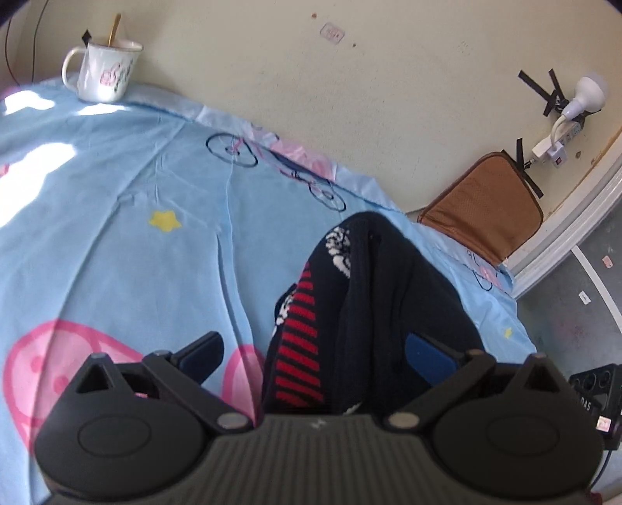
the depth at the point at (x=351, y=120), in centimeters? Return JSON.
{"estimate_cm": 43.4}
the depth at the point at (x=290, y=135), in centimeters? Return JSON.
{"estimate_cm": 44.5}
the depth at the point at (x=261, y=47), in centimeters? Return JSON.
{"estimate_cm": 33.0}
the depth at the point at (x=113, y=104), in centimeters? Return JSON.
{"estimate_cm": 27.5}
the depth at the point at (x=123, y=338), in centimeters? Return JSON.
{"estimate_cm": 13.8}
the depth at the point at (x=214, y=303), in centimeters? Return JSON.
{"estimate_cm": 19.2}
